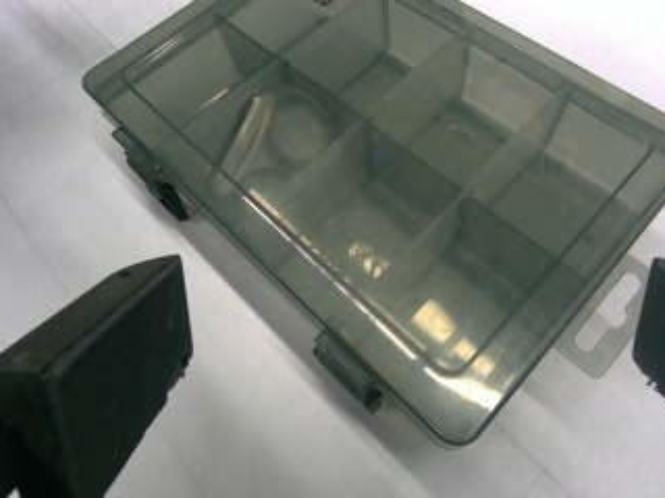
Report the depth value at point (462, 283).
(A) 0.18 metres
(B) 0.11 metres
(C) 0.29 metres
(A)
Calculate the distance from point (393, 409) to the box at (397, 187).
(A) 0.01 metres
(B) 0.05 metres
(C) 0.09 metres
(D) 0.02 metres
(C)
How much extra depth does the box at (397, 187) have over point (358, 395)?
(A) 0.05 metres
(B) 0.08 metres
(A)
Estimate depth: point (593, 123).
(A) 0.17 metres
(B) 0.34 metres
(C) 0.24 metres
(A)
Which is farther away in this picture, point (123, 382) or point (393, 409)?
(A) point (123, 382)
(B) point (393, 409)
(B)
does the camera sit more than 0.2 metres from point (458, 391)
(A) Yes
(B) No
(B)
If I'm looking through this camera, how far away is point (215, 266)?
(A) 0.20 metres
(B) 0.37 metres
(A)
